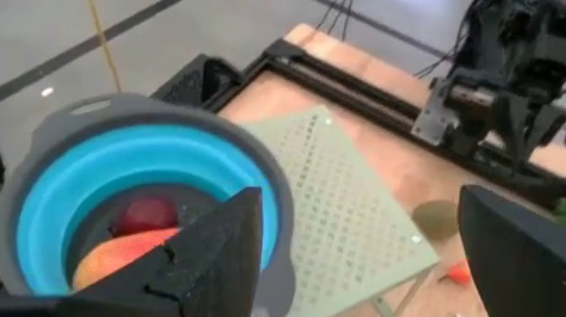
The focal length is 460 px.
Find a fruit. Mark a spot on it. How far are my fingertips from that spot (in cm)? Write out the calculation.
Where the fingertips would meet: pixel (358, 201), depth ≈ 11.0 cm
Fruit: pixel (152, 213), depth ≈ 35.5 cm
Ahead = object depth - fingertip depth = 35.5 - 11.0 = 24.5 cm
Right of the fingertips ≈ -13.9 cm
Down from the fingertips ≈ 5.3 cm
Total distance = √(ahead² + right² + down²) = √(24.5² + (-13.9)² + 5.3²) = 28.7 cm
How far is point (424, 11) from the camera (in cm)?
295.5
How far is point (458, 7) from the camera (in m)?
3.096
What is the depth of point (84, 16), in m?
2.225
